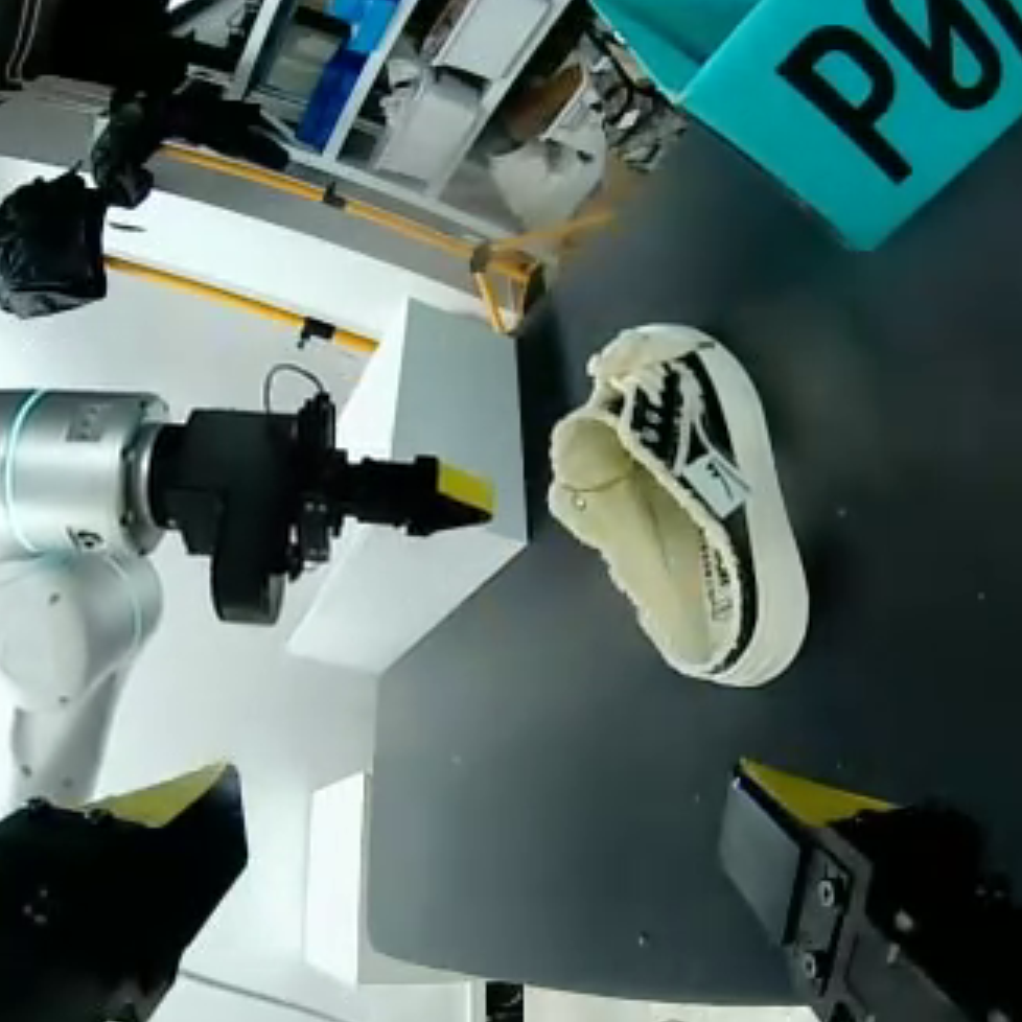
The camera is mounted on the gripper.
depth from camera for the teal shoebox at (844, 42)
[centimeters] It's about 20.7 cm away.
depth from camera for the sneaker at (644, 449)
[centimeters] It's about 33.1 cm away.
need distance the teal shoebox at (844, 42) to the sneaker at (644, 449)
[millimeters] I'd say 240 mm.
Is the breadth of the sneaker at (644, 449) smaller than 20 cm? yes
